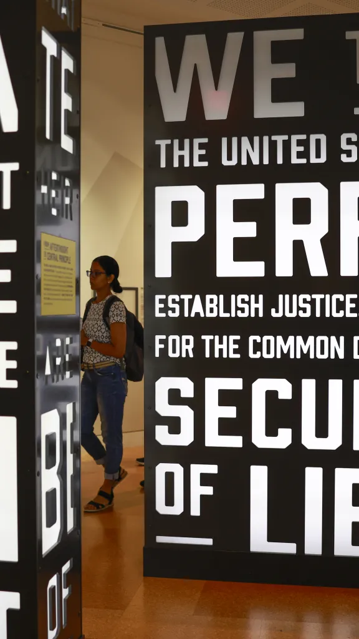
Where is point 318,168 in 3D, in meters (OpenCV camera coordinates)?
(0.67, -0.72, 3.34)

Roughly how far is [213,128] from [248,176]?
0.29 m

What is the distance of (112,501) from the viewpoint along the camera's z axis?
4.84 metres

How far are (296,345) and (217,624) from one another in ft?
4.30

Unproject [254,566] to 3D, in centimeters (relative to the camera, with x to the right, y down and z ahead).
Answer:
(37, 122, 342)

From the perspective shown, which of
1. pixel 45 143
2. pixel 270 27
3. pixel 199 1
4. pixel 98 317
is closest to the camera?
pixel 45 143

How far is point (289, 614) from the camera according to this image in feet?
10.1

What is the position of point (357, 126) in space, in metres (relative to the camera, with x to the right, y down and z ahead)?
(0.85, -0.92, 3.32)

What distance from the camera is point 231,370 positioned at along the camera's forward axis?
3424mm

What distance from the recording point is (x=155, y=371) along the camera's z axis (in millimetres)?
3486

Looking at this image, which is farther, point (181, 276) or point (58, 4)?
point (181, 276)

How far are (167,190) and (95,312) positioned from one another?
1310mm

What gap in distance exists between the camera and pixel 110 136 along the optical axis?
22.1 feet

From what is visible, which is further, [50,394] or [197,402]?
[197,402]

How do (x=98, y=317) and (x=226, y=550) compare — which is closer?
(x=226, y=550)

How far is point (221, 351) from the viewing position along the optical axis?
3.43 metres

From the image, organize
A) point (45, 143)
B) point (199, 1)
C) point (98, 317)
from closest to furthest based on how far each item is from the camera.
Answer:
1. point (45, 143)
2. point (98, 317)
3. point (199, 1)

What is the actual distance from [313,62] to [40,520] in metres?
2.46

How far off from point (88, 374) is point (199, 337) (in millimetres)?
1429

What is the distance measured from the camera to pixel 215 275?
3428mm

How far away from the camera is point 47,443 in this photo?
2154 millimetres

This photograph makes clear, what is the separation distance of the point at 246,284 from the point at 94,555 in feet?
5.65

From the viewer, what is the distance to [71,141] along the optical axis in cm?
235
